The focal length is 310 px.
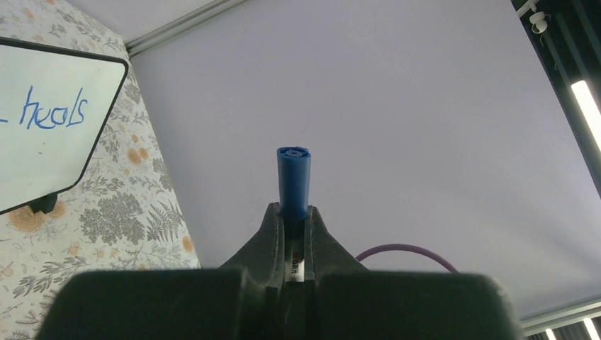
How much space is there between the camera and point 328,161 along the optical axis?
0.790 meters

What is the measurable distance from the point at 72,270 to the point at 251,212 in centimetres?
42.8

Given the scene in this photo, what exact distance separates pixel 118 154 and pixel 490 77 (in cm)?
86.6

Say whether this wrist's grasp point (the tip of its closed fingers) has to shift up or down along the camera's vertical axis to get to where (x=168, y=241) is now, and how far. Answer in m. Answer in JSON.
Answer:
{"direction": "down", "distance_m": 0.132}

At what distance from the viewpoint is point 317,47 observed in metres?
0.799

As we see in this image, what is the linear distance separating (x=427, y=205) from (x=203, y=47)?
2.393 feet

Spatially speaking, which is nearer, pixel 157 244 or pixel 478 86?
pixel 157 244

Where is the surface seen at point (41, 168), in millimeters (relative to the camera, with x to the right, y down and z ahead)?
(-314, -6, 363)

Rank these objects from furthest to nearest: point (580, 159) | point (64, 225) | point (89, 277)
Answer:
point (580, 159), point (64, 225), point (89, 277)

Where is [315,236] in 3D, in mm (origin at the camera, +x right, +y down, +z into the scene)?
(5, 21, 101)

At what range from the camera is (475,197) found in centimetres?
73.9

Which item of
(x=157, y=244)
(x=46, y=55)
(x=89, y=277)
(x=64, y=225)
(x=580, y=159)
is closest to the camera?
(x=89, y=277)

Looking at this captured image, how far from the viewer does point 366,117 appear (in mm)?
779

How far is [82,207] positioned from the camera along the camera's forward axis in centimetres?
48.9

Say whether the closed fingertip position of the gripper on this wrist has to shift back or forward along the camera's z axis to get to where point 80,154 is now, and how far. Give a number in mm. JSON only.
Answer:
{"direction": "forward", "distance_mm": 268}

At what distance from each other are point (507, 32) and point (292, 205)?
2.860 ft

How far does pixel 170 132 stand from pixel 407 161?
0.641m

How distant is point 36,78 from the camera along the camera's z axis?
0.948 ft

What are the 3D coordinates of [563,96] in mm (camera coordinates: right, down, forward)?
(1915, -560, 2203)

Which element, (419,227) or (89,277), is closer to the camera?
(89,277)

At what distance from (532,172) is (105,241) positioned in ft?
2.998

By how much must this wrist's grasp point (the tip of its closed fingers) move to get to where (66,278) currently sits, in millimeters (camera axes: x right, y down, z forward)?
(-327, 128, 272)

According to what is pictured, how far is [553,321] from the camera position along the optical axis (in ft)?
2.301

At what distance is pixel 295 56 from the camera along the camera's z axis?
80.7cm

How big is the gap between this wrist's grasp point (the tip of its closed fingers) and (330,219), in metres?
0.649

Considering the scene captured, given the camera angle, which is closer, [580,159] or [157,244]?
[157,244]

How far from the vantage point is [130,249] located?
551mm
